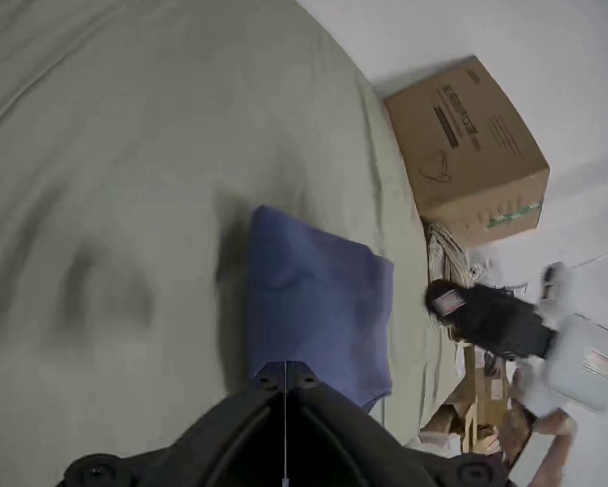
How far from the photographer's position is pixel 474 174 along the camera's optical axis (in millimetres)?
795

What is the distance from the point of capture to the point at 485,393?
1.38 metres

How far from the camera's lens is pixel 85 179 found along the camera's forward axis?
12.7 centimetres

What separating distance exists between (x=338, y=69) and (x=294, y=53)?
280 mm

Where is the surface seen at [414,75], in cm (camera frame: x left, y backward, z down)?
(-48.9, -99.5, -72.9)

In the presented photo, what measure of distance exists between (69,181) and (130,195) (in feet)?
0.14

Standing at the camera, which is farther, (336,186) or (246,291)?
(336,186)

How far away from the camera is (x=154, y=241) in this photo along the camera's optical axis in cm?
15.6

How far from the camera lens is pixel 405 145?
3.255 feet

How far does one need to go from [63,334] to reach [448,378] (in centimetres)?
90.0

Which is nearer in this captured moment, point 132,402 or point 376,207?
point 132,402

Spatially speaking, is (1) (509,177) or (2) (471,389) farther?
(2) (471,389)

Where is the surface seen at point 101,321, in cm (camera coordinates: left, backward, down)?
(10.8, -11.6, 4.2)

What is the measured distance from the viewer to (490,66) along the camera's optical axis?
2.893 feet

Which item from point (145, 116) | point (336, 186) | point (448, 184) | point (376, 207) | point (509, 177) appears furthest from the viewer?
point (448, 184)

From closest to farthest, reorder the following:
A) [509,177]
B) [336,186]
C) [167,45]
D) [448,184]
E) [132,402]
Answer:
1. [132,402]
2. [167,45]
3. [336,186]
4. [509,177]
5. [448,184]

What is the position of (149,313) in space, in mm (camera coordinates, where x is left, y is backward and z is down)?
(90, -140, 41)

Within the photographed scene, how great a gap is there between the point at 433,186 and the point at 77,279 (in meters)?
0.98

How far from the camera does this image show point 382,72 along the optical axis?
987mm

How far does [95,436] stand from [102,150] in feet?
0.56

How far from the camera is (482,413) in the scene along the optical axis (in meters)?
1.36

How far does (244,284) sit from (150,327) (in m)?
0.08

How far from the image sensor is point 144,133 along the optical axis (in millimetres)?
167
